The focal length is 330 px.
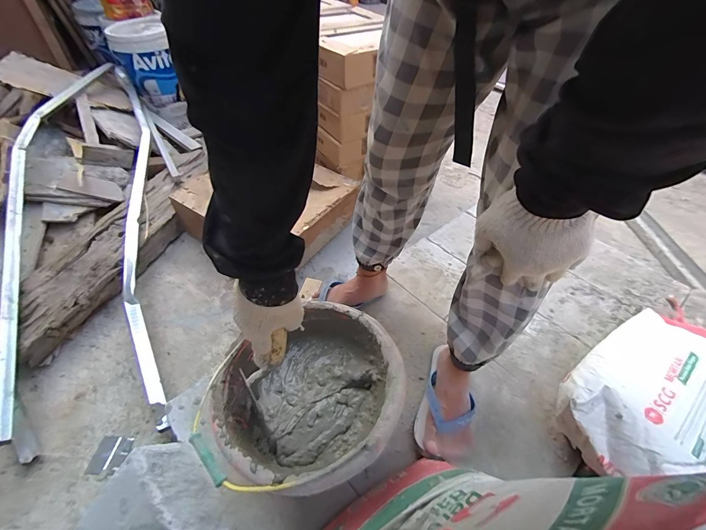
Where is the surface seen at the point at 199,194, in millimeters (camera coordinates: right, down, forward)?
(-478, -218, 1017)

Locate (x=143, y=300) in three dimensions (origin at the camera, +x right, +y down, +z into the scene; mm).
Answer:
(-617, 106, 960)

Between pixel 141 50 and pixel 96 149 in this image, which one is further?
pixel 141 50

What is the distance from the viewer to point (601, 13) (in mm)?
291

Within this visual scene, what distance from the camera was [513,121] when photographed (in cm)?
39.2

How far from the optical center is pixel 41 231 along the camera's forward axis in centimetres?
104.5

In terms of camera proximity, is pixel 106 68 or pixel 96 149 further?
pixel 106 68

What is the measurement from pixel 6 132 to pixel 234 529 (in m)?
1.529

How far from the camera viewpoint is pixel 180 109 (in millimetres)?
1789

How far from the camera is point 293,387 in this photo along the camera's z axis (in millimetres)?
578

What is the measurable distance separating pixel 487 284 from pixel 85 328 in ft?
3.356

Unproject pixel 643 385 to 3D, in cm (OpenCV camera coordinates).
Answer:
(50.1, 20.8, 56.3)

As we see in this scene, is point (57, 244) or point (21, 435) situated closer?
point (21, 435)

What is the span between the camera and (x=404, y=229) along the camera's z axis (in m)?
0.670

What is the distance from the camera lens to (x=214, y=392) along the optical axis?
491 mm

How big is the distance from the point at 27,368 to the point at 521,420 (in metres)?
1.140

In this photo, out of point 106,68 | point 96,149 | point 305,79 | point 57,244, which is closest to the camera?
point 305,79

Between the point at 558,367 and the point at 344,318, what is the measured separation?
520mm

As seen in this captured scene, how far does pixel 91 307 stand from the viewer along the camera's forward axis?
901mm

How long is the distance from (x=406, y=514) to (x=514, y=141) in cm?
46.5

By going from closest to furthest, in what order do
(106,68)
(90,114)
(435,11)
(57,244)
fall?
1. (435,11)
2. (57,244)
3. (90,114)
4. (106,68)

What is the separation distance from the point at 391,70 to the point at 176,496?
0.710 m

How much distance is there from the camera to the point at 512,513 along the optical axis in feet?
0.849
